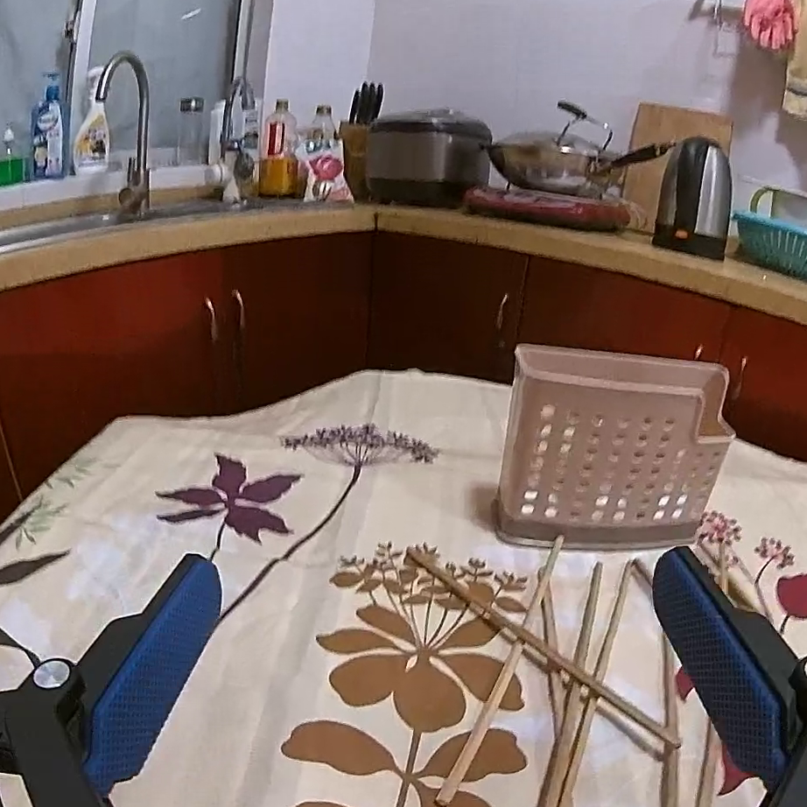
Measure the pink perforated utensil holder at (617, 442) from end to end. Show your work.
Real size: about 15.8 cm
Opposite edges: (607, 548), (627, 355)
Apparent size = sqrt((627 - 607)^2 + (548 - 355)^2) = 194 px
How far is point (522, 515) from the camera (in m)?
0.410
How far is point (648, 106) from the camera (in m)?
1.135
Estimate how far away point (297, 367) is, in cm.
101.1
